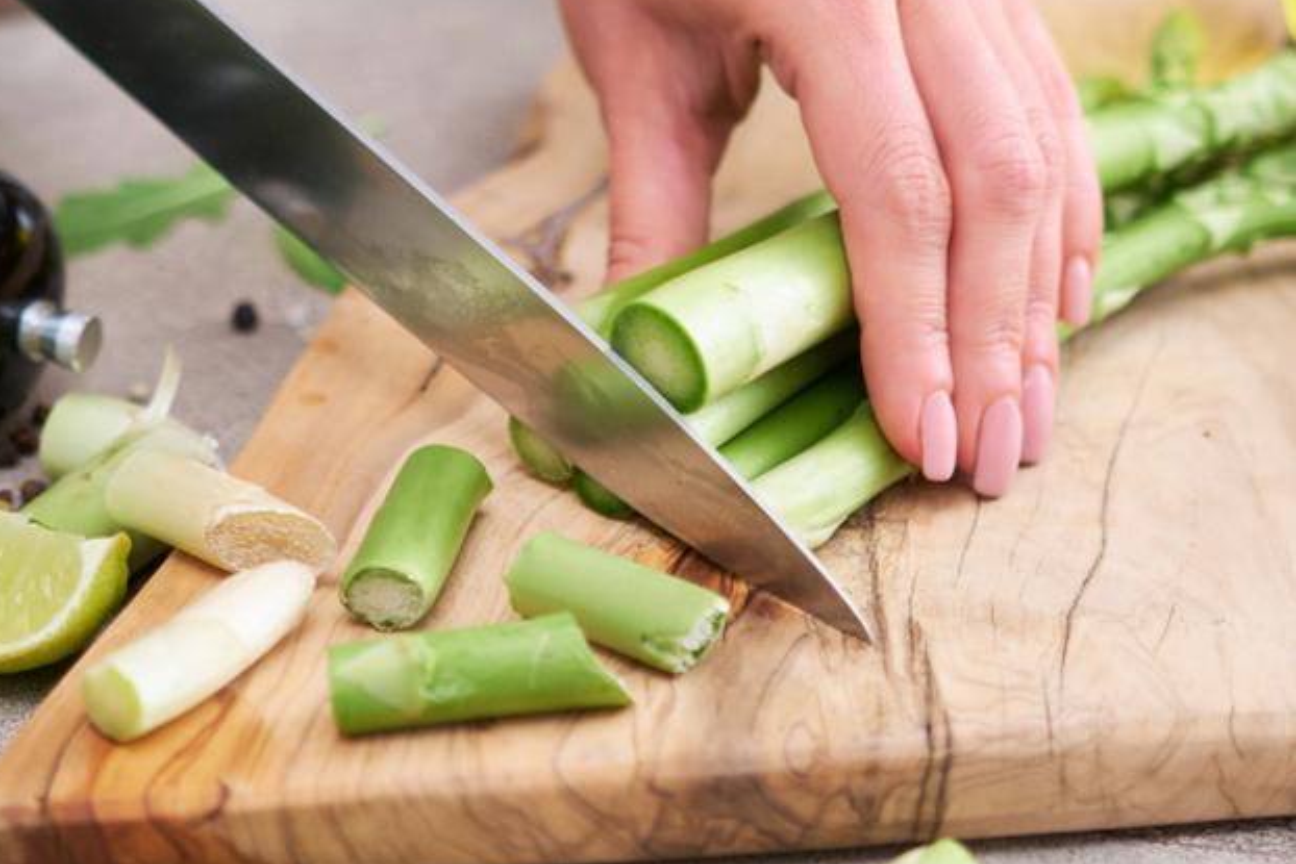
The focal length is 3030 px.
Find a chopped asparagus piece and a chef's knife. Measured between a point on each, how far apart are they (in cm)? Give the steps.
Chopped asparagus piece: pixel (467, 677), depth: about 46.0 cm
Chef's knife: pixel (353, 200), depth: about 52.9 cm
Difference across the image: about 7.4 cm
Depth difference = 52.9 - 46.0 = 6.9 cm
Total distance = sqrt(difference across the image^2 + depth difference^2) = sqrt(7.4^2 + 6.9^2) = 10.1 cm
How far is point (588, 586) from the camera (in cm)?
47.6
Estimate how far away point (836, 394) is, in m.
0.54
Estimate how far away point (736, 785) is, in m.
0.45
